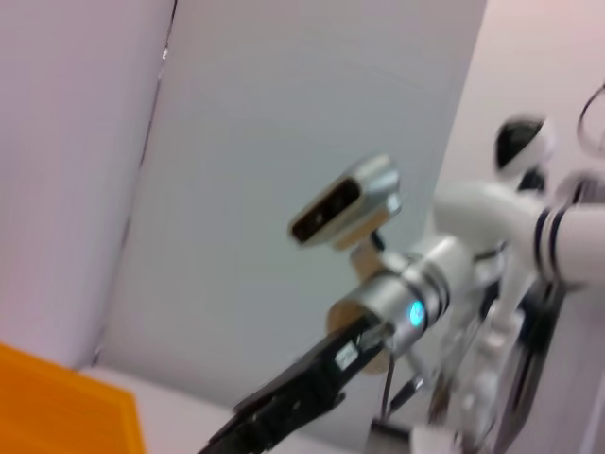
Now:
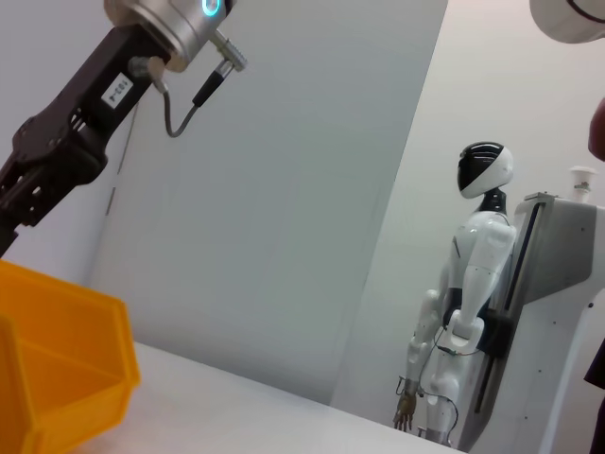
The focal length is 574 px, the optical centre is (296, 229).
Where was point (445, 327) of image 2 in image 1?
[482, 322]
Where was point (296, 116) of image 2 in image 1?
[320, 138]
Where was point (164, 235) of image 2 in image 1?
[183, 268]
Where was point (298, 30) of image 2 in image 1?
[320, 43]
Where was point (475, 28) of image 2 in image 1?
out of view
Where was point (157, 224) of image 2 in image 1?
[175, 256]
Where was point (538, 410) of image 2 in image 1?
[579, 406]
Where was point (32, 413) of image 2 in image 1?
out of view
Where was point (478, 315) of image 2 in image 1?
[517, 310]
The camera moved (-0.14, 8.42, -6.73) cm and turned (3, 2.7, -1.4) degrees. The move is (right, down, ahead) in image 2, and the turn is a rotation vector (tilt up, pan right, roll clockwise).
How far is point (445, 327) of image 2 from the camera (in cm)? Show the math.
Same point in image 1: (482, 322)
Lens distortion: small
With the camera's turn undone = (482, 322) rotated by (-3, -2.7, 1.4) degrees = (452, 356)
Disparity in y = 356 − 327 = 29 px
Pixels from centre = 356 − 229 = 127 px
Depth = (focal length × move down − pixels from centre × move ahead) ÷ disparity = (574 × 8.42 − 127 × (-6.73)) ÷ 29 = (4833.08 − (-854.71)) ÷ 29 = 5687.79 ÷ 29 = 196.1 cm
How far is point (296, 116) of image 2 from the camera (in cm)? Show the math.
Same point in image 1: (320, 138)
Lens distortion: small
With the camera's turn undone = (320, 138) rotated by (-3, -2.7, 1.4) degrees = (295, 169)
Disparity in y = 169 − 116 = 53 px
Pixels from centre = 169 − 229 = -60 px
Depth = (focal length × move down − pixels from centre × move ahead) ÷ disparity = (574 × 8.42 − (-60) × (-6.73)) ÷ 53 = (4833.08 − 403.8) ÷ 53 = 4429.28 ÷ 53 = 83.6 cm
